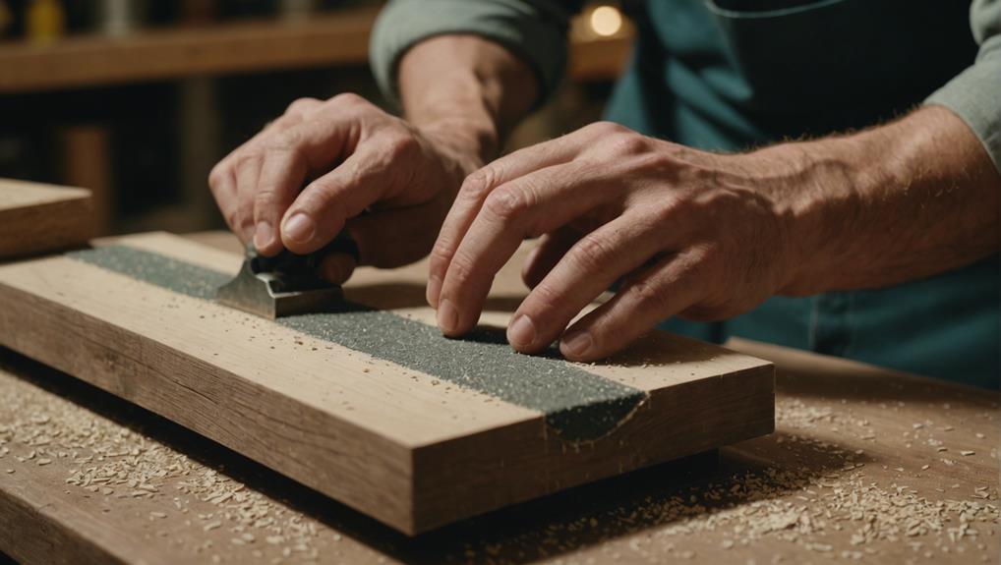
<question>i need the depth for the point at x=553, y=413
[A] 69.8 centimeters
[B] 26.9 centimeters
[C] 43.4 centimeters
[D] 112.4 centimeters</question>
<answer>A</answer>
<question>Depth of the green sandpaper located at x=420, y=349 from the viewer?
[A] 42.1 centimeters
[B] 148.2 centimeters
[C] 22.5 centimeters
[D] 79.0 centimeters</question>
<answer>D</answer>
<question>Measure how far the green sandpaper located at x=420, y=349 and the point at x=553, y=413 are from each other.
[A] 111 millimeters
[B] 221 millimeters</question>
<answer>A</answer>
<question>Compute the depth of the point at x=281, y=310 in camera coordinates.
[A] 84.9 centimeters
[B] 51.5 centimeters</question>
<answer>A</answer>
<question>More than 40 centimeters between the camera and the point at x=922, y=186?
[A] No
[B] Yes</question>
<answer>B</answer>
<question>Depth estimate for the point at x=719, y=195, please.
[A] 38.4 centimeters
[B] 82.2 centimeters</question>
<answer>B</answer>
